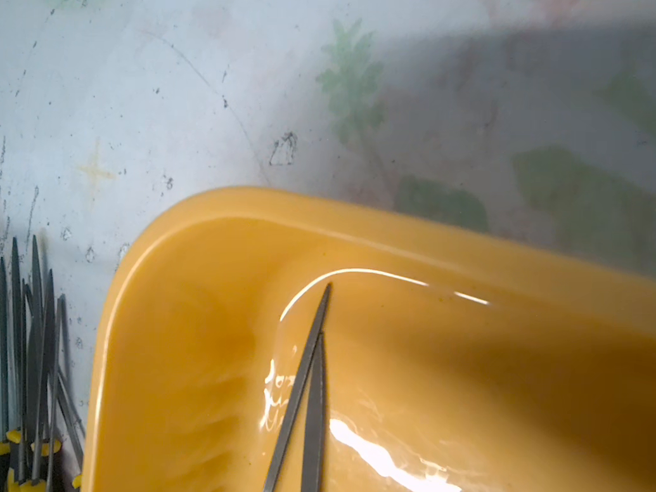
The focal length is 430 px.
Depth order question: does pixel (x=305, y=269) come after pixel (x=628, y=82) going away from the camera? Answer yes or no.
yes
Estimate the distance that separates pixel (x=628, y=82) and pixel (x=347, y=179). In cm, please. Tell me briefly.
It's about 7.2 cm.
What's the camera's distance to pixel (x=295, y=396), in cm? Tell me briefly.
I'd say 14.9 cm.
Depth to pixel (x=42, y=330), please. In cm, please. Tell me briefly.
Estimated at 22.8 cm.
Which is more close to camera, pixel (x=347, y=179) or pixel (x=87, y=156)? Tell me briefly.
Should be pixel (x=347, y=179).
